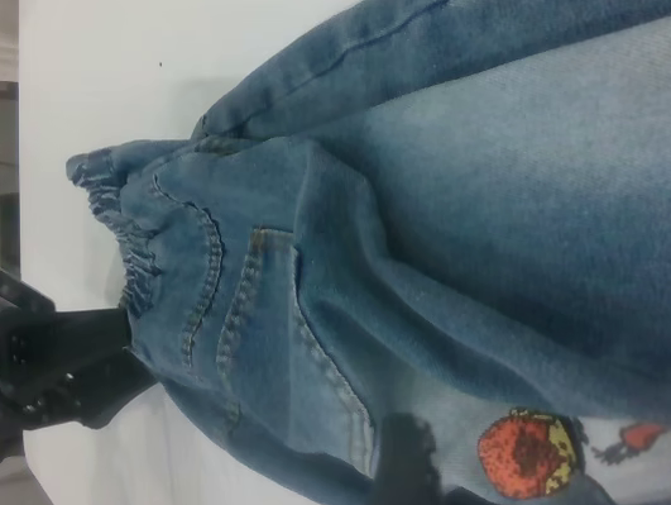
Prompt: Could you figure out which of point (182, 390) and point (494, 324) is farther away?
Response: point (182, 390)

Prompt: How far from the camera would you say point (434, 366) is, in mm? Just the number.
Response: 238

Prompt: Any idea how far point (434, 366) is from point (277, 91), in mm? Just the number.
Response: 171

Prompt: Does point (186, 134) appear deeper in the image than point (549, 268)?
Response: Yes

